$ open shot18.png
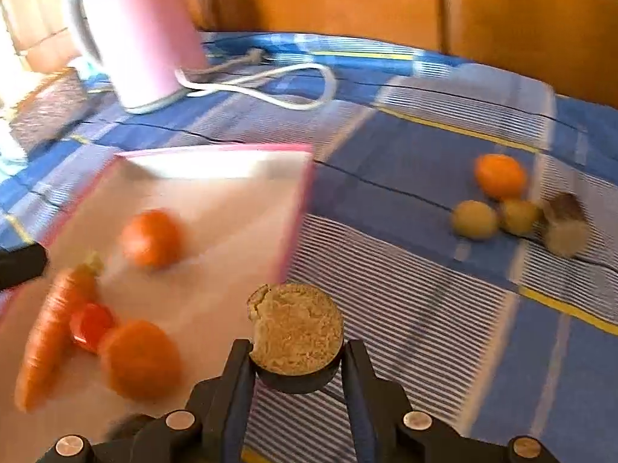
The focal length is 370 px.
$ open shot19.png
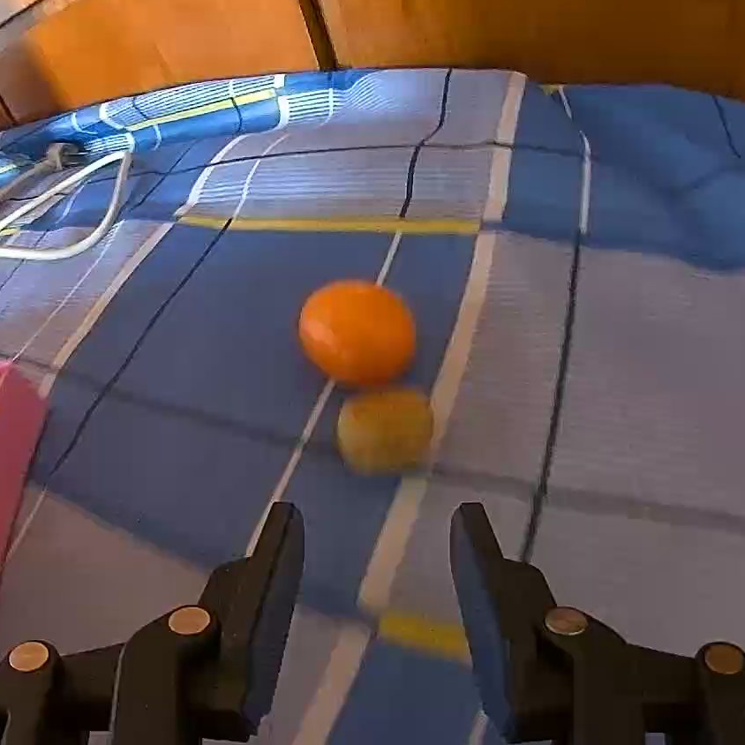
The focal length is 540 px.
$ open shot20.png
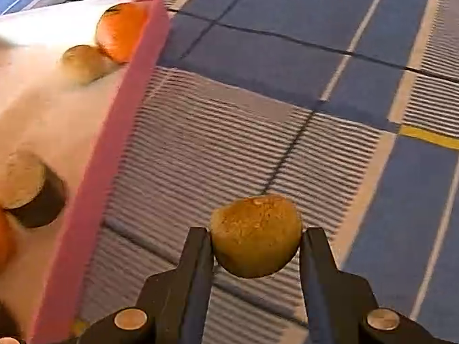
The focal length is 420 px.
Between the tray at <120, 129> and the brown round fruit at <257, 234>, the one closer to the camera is the brown round fruit.
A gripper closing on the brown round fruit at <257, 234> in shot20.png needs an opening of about 2.6 centimeters.
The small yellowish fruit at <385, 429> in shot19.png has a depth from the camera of 15.0 centimeters.
